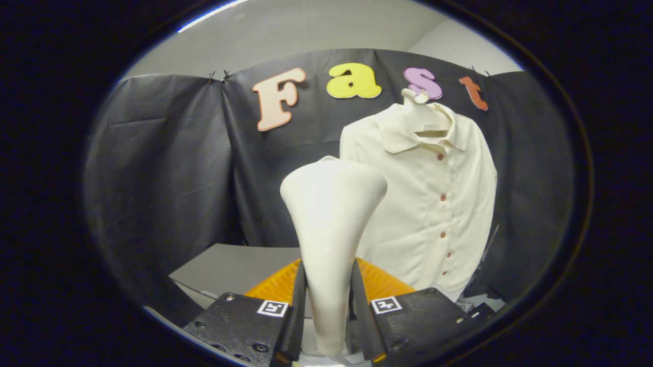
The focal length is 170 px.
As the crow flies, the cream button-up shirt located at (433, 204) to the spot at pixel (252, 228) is 69 centimetres.
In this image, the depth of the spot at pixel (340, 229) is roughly 12 centimetres.
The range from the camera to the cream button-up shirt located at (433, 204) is 30 centimetres.
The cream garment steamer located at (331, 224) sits 12 centimetres from the camera.
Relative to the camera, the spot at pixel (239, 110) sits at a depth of 59 centimetres.
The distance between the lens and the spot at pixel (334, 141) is 60 centimetres.
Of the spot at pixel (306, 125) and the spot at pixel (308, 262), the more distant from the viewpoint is the spot at pixel (306, 125).
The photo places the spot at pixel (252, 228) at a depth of 67 centimetres.
